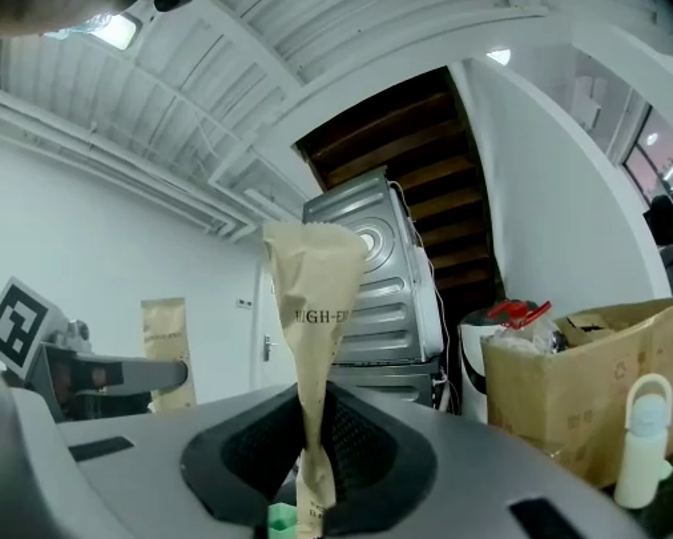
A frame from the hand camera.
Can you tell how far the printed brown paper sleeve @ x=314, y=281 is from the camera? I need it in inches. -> 3.2
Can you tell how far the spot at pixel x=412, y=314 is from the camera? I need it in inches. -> 24.8
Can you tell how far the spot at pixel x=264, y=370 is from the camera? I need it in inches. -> 85.5
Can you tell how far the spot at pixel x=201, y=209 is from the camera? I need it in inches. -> 65.2
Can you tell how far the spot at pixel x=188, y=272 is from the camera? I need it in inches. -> 67.1
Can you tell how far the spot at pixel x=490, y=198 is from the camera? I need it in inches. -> 56.6
